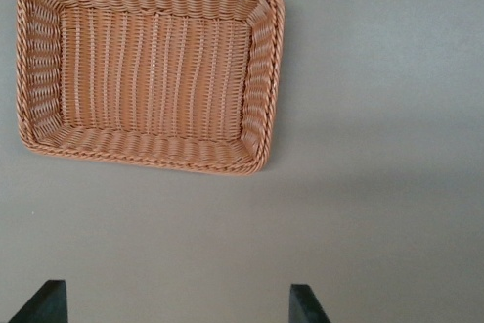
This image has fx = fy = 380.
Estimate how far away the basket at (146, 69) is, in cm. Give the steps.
True size ≈ 34.1 cm
Opposite edges: (17, 58), (277, 82)
Apparent size = √((277 - 17)² + (82 - 58)²) = 261 px
Distance from the camera = focal length · true size / apparent size = 380 · 34.1 / 261 = 49.6 cm
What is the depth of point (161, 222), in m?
0.58
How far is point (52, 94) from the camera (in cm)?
55.2
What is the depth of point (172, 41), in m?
0.54
